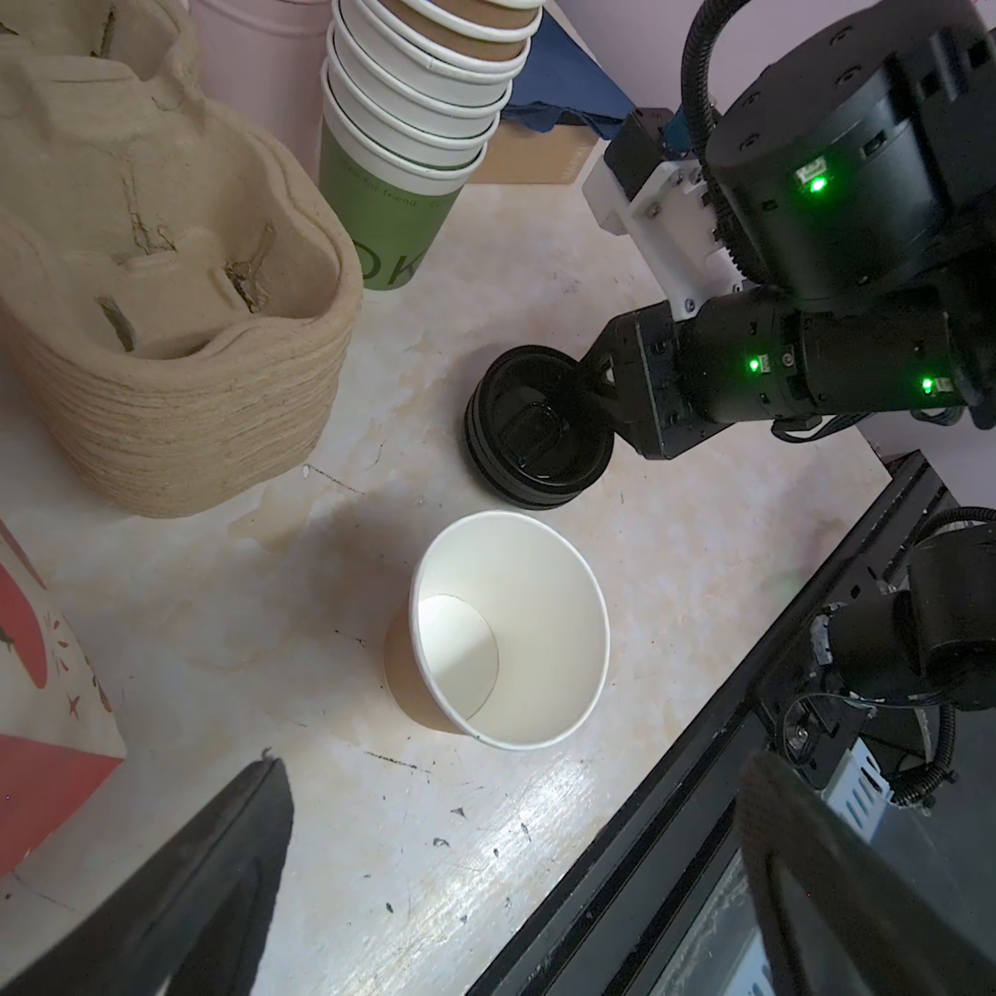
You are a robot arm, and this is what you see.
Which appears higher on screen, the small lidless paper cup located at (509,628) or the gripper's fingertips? The small lidless paper cup located at (509,628).
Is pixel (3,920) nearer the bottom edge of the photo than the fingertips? Yes.
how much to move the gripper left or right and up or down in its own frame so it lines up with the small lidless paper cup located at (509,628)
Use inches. 0.1 inches to the right; 4.4 inches down.
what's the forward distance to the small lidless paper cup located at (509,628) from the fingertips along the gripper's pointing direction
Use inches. Approx. 6.6 inches.
